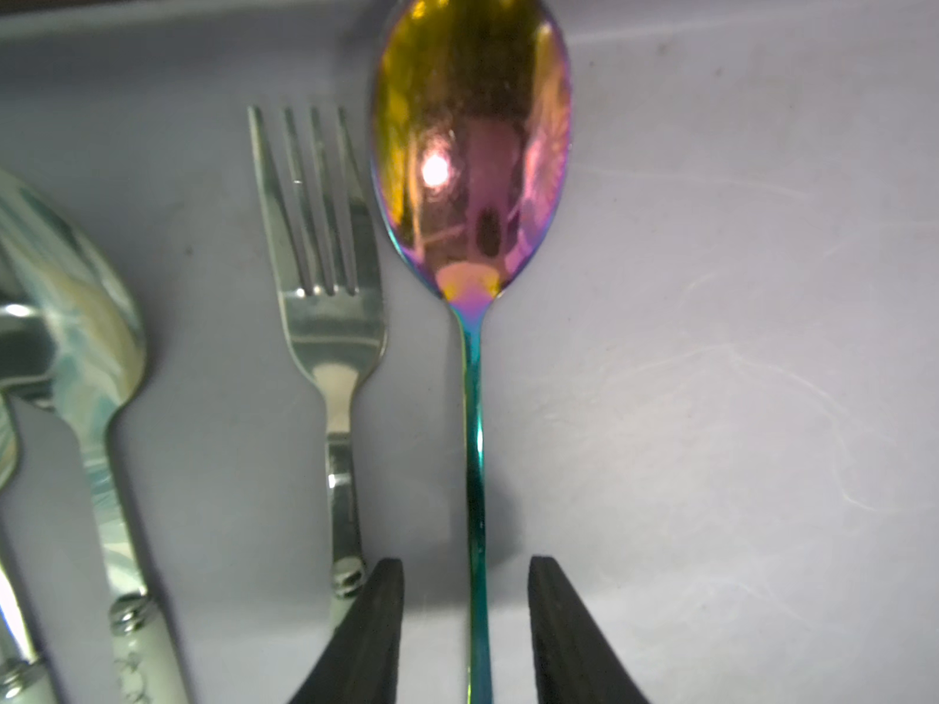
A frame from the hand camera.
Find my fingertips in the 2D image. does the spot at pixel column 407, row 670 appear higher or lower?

lower

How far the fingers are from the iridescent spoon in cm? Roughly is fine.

10 cm

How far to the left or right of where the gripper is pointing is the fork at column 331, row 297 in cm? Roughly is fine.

left 3 cm

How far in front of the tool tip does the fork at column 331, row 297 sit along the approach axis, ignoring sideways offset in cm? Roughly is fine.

2 cm

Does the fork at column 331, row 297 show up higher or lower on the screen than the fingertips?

higher

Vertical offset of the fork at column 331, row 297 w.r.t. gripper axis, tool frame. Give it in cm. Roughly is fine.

up 6 cm

